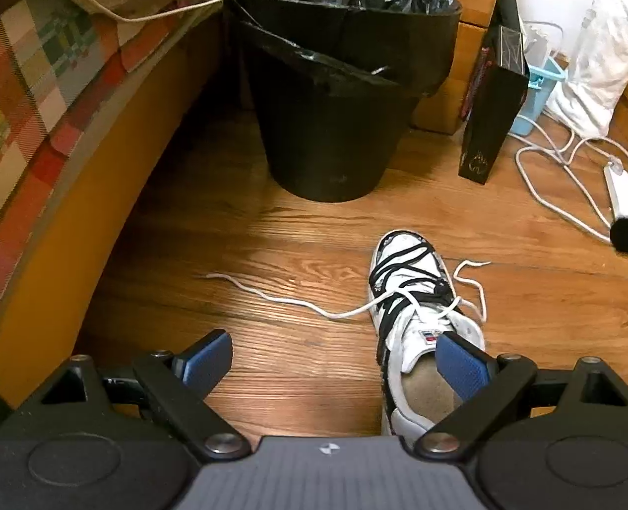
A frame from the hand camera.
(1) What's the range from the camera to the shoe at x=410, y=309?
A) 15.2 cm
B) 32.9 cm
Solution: B) 32.9 cm
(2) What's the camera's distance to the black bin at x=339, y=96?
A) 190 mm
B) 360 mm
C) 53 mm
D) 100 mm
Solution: B) 360 mm
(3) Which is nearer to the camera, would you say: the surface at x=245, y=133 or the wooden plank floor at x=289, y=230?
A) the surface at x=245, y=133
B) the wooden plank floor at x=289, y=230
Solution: B) the wooden plank floor at x=289, y=230
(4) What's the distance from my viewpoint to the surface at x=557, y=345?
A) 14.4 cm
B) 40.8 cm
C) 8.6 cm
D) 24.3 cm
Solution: B) 40.8 cm
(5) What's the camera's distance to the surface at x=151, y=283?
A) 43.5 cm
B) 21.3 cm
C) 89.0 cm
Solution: A) 43.5 cm
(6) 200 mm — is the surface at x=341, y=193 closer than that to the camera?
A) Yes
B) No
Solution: B) No
